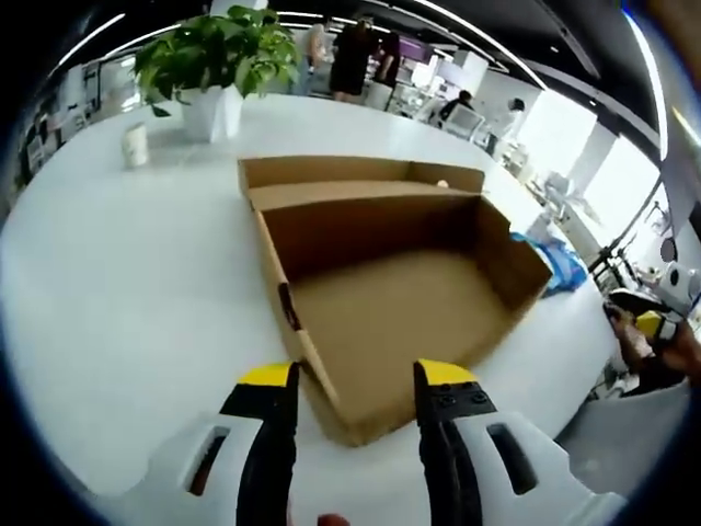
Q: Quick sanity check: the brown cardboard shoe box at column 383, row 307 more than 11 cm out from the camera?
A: yes
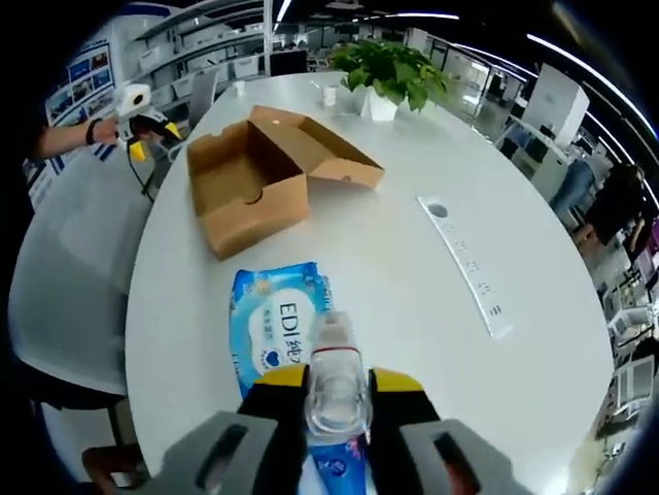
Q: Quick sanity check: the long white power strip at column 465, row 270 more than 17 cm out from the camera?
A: yes
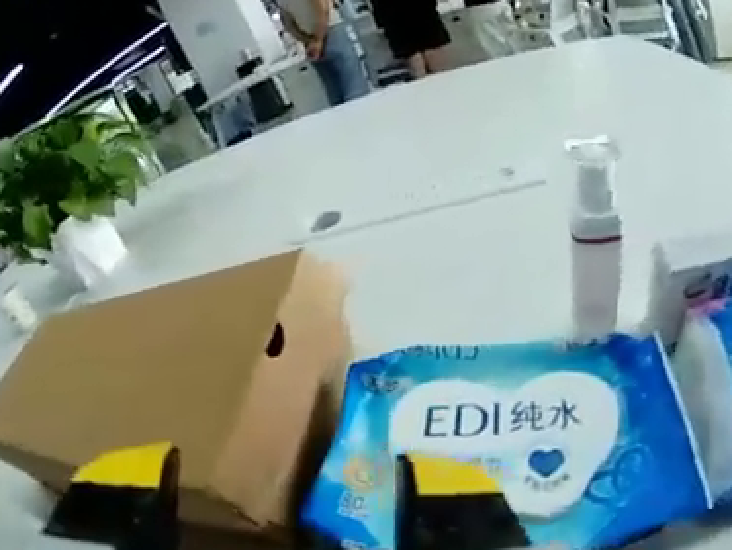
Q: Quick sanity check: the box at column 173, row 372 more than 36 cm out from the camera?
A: no
